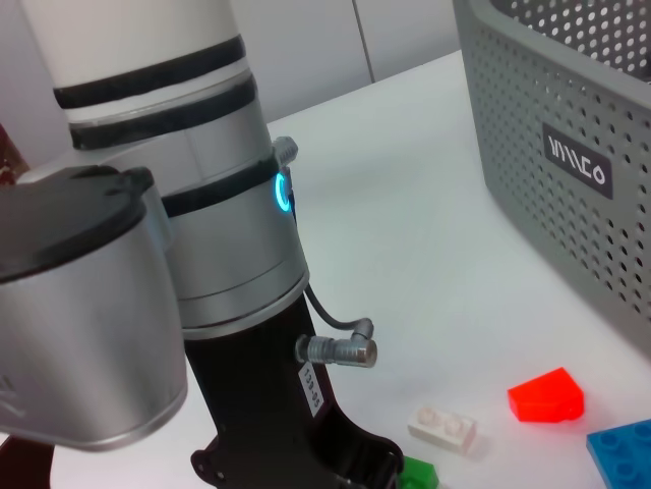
how far away is the point at (625, 403) from the camera in this shot
Measure in centimetres. Just the number.
30.6
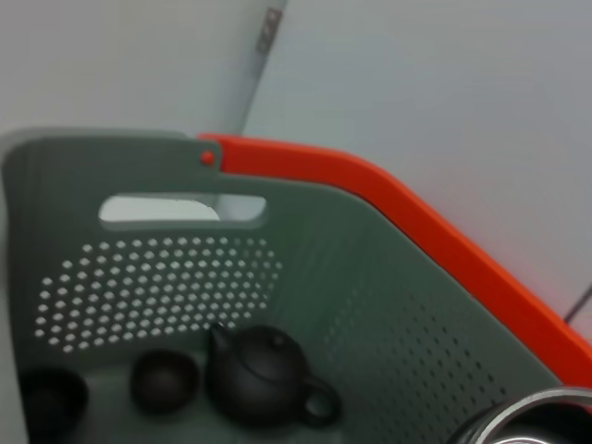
how far away is the point at (489, 327) from the camera in this shot
Measure in centimetres. Just the number.
33.2
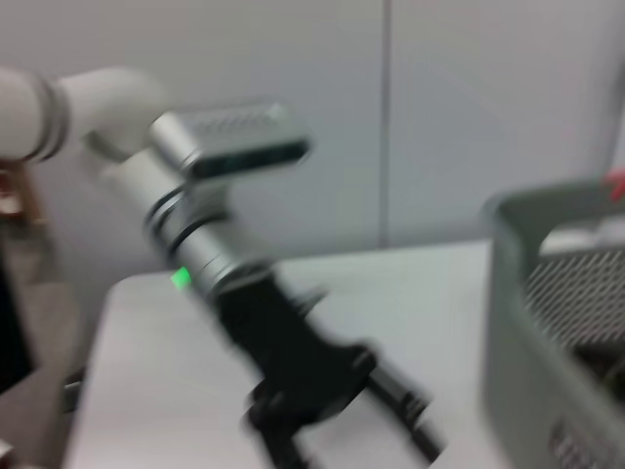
how far away is the point at (543, 201) from the camera in this shot
Measure in centimetres. Just the number.
42.9
